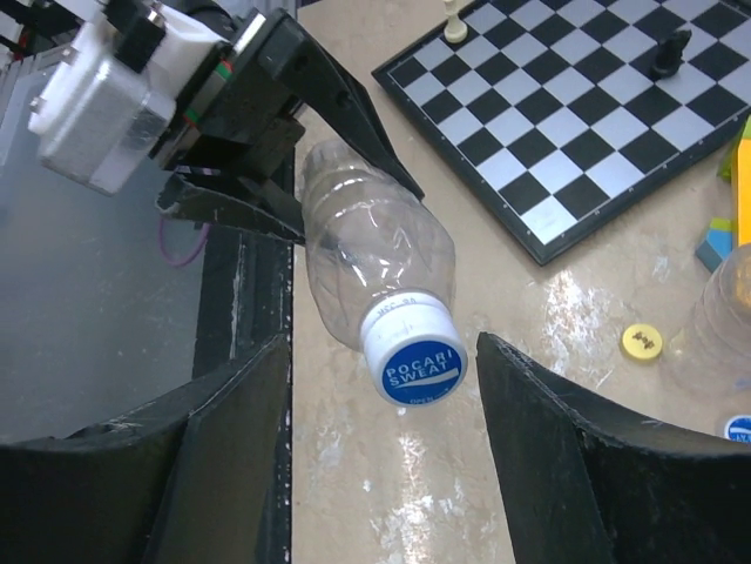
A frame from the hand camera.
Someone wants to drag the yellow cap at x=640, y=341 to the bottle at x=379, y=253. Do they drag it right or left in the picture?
left
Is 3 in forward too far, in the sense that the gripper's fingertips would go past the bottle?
yes
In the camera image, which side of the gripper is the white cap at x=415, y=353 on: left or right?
right
